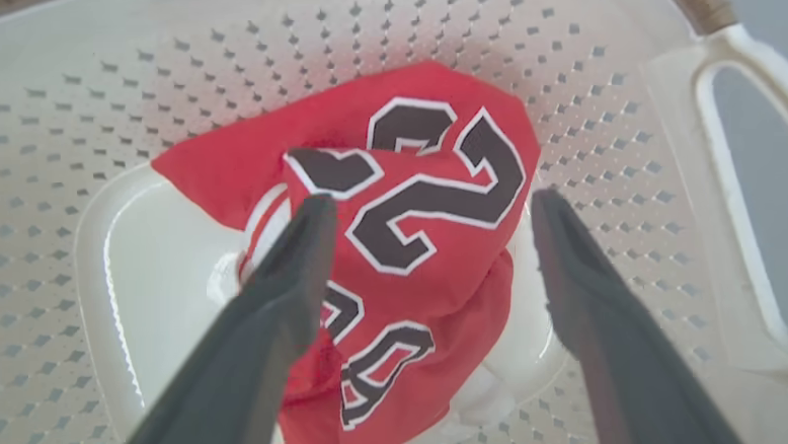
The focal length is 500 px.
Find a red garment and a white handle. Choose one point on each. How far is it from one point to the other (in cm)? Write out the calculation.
Red garment: at (424, 171), depth ≈ 19.5 cm
White handle: at (767, 349), depth ≈ 16.4 cm
Gap across the image ≈ 13.0 cm
Depth gap = 19.5 - 16.4 = 3.1 cm
Distance = √(gap across the image² + depth gap²) = √(13.0² + 3.1²) = 13.4 cm
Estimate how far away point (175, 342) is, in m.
0.263
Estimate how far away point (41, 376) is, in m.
0.219
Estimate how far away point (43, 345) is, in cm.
22.3
